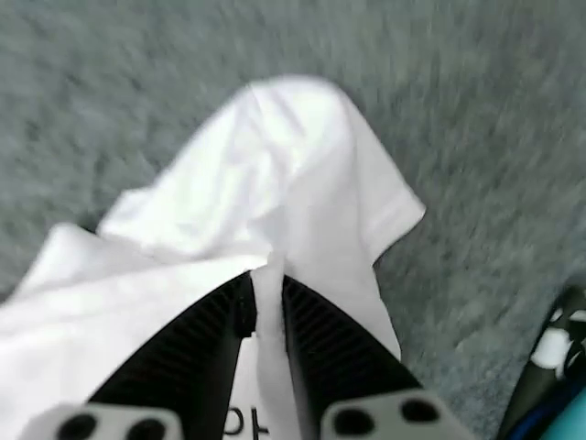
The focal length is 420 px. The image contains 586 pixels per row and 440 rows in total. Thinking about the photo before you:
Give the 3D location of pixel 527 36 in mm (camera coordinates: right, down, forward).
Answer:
(112, -82, 191)

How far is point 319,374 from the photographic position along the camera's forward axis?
0.288 ft

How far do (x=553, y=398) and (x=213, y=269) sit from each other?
19.7 cm

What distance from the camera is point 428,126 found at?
19.6 cm

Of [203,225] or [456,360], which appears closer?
[203,225]

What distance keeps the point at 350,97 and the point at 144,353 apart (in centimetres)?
14.0

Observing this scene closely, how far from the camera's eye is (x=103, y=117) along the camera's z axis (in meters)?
0.177

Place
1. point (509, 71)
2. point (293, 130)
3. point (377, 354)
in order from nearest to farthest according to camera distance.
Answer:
point (377, 354), point (293, 130), point (509, 71)

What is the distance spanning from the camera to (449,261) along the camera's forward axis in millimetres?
218

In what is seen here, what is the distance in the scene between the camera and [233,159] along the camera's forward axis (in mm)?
165

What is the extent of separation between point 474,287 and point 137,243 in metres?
0.173

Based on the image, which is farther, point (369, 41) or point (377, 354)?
point (369, 41)

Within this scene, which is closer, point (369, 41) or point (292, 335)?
point (292, 335)

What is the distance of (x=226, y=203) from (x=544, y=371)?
200mm

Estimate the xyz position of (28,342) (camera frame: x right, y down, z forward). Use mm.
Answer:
(-101, 51, 166)

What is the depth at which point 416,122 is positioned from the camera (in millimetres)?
195

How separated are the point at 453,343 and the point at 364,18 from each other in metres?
0.173

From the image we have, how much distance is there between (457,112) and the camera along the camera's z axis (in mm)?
196

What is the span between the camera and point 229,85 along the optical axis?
0.178 meters

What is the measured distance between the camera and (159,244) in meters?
0.167

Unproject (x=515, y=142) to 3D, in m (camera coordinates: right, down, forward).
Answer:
(0.114, -0.035, 0.205)

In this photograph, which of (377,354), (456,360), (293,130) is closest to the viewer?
(377,354)

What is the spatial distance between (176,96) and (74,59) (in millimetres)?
42
